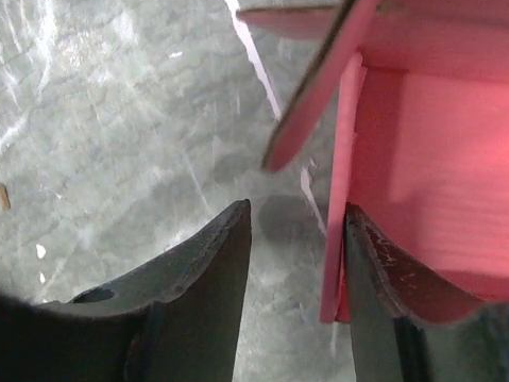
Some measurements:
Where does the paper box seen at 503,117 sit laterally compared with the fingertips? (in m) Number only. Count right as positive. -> 0.068
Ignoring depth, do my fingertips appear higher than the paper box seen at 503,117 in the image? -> no
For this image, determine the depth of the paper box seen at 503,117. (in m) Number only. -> 0.151
